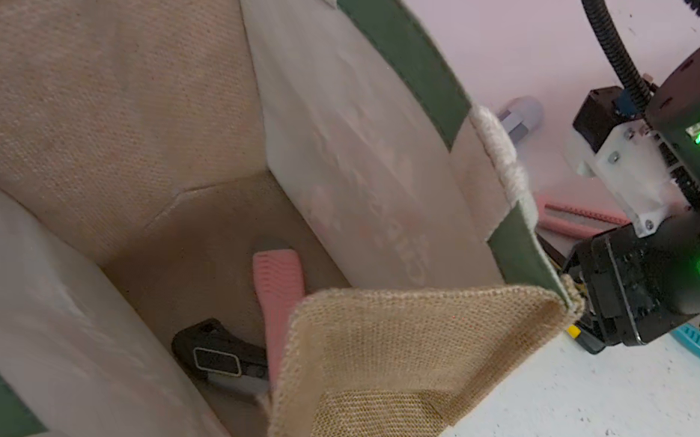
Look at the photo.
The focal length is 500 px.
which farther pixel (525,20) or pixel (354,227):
pixel (525,20)
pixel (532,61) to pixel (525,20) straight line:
0.051 m
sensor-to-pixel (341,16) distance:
0.242 m
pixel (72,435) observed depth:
0.166 m
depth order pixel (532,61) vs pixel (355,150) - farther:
pixel (532,61)
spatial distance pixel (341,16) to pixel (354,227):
0.134 m
